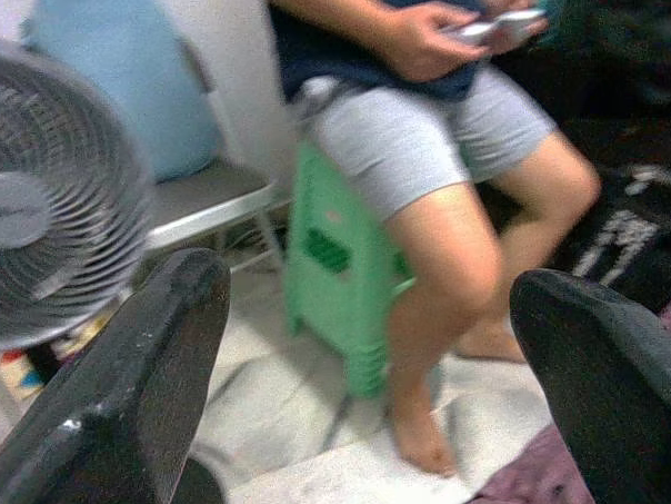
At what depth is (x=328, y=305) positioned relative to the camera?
1.026m

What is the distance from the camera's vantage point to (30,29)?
96.5cm

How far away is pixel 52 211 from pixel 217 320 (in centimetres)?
41.2

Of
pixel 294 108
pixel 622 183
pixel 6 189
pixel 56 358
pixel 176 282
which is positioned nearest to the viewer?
pixel 176 282

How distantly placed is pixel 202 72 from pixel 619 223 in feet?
3.606

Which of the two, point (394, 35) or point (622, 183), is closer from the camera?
point (394, 35)

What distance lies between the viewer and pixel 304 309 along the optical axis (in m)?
1.112

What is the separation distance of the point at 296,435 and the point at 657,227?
944 millimetres

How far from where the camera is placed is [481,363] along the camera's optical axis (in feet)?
3.695

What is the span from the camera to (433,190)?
649mm

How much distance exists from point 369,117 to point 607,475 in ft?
2.204

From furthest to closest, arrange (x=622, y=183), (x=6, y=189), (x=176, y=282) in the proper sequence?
(x=622, y=183)
(x=6, y=189)
(x=176, y=282)

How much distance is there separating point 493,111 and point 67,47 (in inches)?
34.53

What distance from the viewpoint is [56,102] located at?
0.418 meters

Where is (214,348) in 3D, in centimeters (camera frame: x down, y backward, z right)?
(2.0, -9.5, -2.5)

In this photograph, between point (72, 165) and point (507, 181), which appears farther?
point (507, 181)

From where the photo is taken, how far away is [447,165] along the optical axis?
67.5 cm

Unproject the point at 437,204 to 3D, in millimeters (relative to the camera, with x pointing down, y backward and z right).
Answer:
(-68, -644, 144)

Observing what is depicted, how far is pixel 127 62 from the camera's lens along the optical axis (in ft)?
3.324

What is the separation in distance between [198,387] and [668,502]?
2.94 inches

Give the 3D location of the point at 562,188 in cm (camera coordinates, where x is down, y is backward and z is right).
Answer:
(-12.4, -87.5, 44.2)

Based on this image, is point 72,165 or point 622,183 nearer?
point 72,165

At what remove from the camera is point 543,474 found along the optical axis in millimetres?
744
